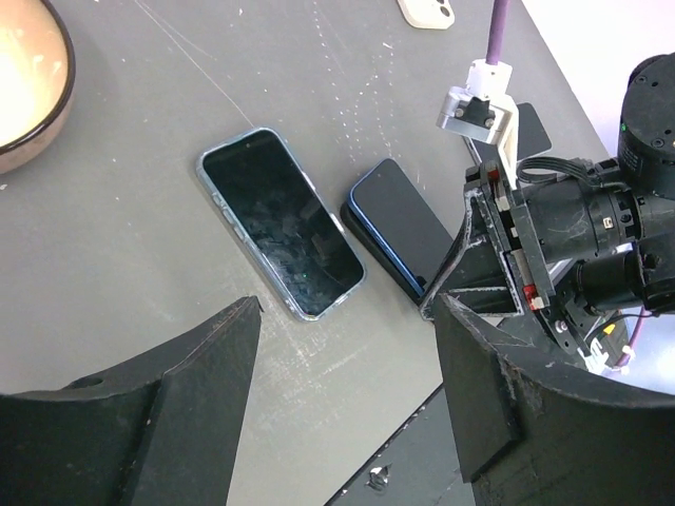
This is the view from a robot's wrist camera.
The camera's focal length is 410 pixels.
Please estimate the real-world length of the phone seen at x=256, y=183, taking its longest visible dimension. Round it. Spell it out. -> Fifteen centimetres.
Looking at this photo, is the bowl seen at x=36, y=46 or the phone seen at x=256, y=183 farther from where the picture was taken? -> The phone.
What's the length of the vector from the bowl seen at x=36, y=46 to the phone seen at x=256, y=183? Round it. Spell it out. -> Fifteen centimetres.
